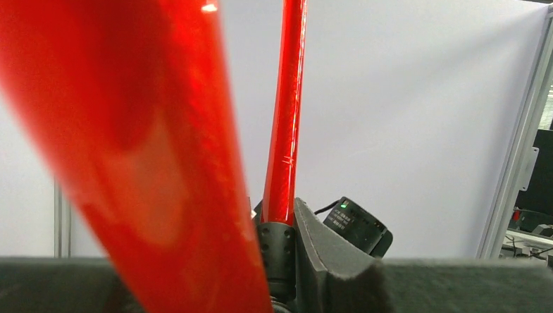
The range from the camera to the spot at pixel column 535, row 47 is 64.2 cm.
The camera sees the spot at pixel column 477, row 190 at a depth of 70.7 cm.
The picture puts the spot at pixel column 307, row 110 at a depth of 68.4 cm.
